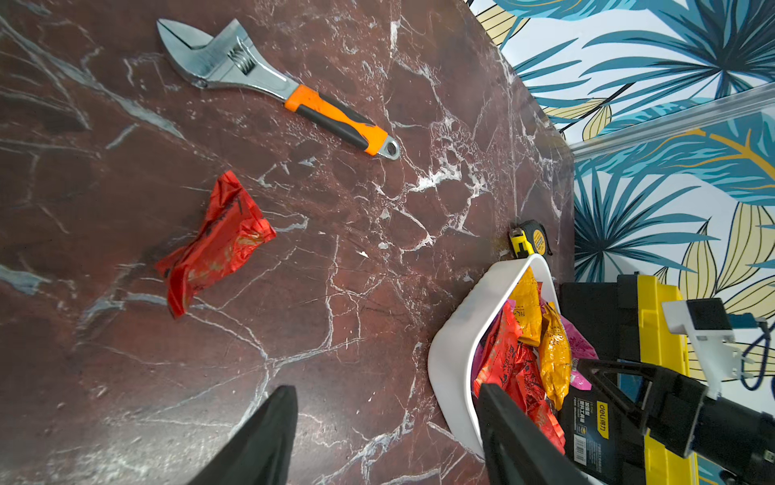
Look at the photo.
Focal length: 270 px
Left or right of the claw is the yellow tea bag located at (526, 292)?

Right.

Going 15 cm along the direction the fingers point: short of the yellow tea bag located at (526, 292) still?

Yes.

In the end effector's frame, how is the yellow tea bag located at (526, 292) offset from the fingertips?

18.2 cm right, 12.6 cm down, 22.5 cm forward.

